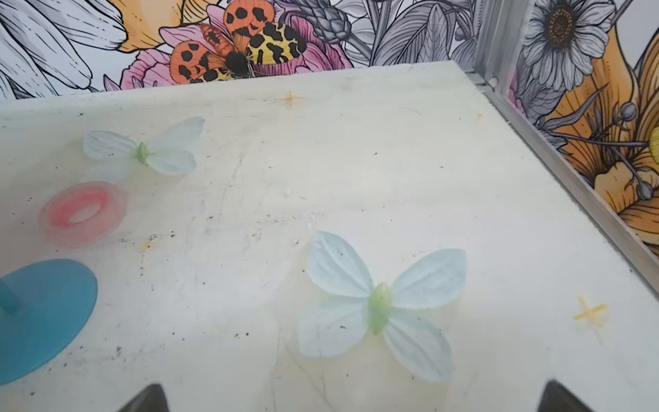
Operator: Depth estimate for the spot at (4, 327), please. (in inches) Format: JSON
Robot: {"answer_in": 8.8}
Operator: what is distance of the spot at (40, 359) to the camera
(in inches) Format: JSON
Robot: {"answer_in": 8.3}
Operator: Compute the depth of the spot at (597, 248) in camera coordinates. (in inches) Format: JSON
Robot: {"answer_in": 9.5}
